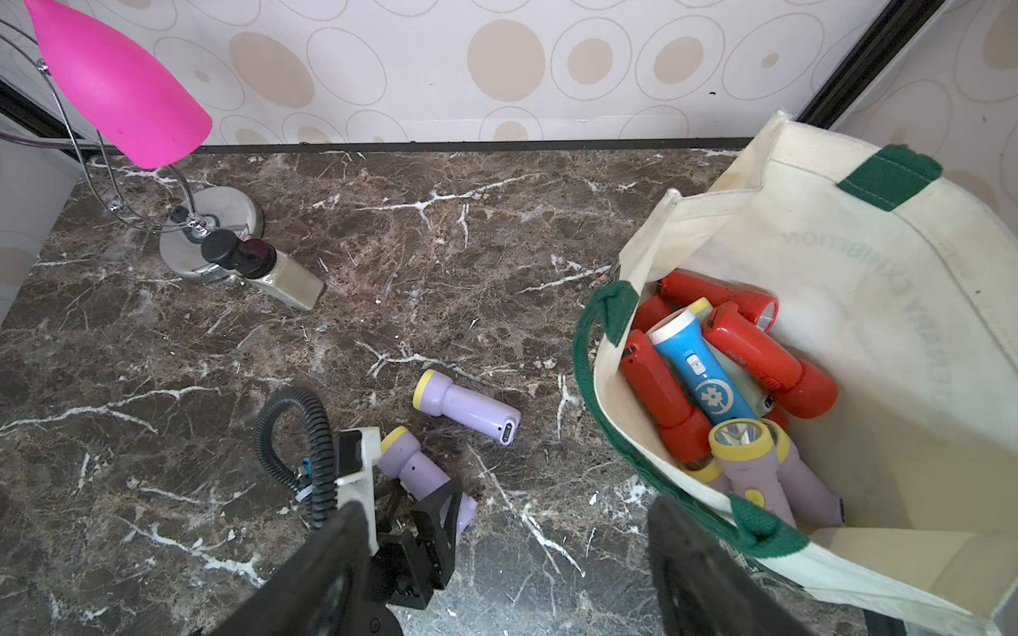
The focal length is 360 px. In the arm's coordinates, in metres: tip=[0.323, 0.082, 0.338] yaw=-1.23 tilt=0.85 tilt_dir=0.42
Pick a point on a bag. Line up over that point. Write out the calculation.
Bag: at (882, 264)
Going straight down, the gripper lands at: (532, 482)
Error right in the image ≈ 0.273 m
Error up in the image ≈ 0.149 m
Image right, in the arm's axes = (cos(yaw), sin(yaw)) = (cos(-1.23), sin(-1.23)) = (0.334, -0.942)
Image up, in the arm's axes = (-sin(yaw), cos(yaw)) = (0.942, 0.334)
Move = error right × image right + error up × image up = 0.273 × (0.334, -0.942) + 0.149 × (0.942, 0.334) = (0.232, -0.207) m
Goal = tip + move = (0.323, 0.082) + (0.232, -0.207) = (0.555, -0.125) m
Distance to move = √(0.232² + (-0.207)²) = 0.311 m
Lined up to begin with (within 0.02 m)? 0.311 ≥ 0.02, so no
